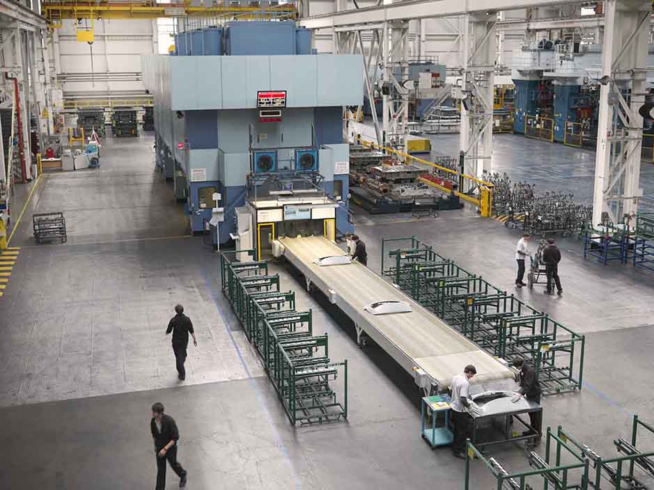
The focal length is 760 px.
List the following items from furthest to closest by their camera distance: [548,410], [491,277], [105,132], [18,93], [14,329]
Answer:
1. [105,132]
2. [18,93]
3. [491,277]
4. [14,329]
5. [548,410]

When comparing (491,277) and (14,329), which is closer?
(14,329)

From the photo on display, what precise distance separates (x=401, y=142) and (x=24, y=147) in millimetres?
17023

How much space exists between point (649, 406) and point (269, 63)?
1405cm

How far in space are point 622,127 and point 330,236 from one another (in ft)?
30.9

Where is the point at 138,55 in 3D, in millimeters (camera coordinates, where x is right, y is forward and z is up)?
(-14076, 56975, 14207)

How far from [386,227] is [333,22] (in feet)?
65.5

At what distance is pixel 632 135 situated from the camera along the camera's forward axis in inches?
836

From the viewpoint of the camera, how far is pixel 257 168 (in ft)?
73.4

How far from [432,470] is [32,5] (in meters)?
38.3

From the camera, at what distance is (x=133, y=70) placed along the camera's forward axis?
5729 cm

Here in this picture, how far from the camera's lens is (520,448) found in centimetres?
1105

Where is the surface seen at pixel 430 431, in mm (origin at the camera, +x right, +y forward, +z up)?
(1533, 11320, -2782)

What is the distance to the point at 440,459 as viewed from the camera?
10.8 m

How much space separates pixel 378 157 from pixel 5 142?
51.6ft

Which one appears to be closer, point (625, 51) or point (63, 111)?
point (625, 51)

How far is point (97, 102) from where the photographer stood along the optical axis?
5595cm

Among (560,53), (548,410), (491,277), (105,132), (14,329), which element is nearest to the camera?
(548,410)

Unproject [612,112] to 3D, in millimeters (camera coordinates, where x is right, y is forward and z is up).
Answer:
(7868, 20965, 3656)

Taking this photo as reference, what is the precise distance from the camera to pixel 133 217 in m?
27.0

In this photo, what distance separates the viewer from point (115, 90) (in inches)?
2252

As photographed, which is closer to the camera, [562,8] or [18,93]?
[18,93]

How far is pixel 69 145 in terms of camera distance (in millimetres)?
41944
